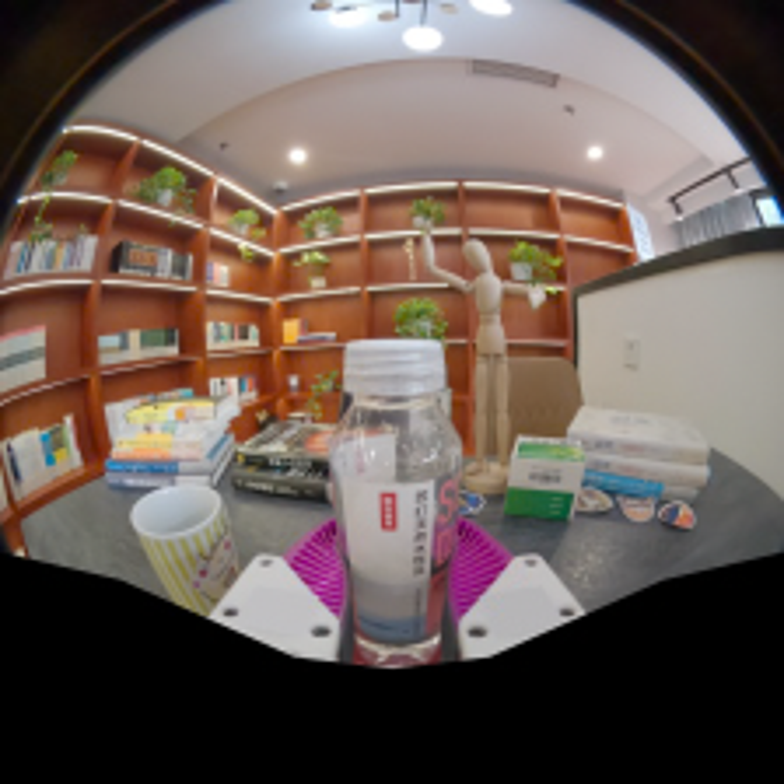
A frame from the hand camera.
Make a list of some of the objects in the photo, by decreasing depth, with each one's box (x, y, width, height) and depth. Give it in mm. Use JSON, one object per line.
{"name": "green potted plant", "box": [304, 371, 36, 49], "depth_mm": 2521}
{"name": "wooden bookshelf", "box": [0, 122, 637, 424], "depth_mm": 2371}
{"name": "green potted plant", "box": [294, 252, 35, 35], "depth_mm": 2342}
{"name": "green potted plant", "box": [298, 206, 45, 32], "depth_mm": 2170}
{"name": "green potted plant", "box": [410, 196, 34, 35], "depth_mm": 2058}
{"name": "brown chair", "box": [508, 357, 76, 87], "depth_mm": 929}
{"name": "book", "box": [105, 434, 129, 42], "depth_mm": 480}
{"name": "wooden mannequin figure", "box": [420, 231, 108, 263], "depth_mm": 349}
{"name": "green white box", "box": [504, 434, 80, 88], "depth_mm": 292}
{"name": "yellow striped cup", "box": [130, 486, 108, 130], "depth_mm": 185}

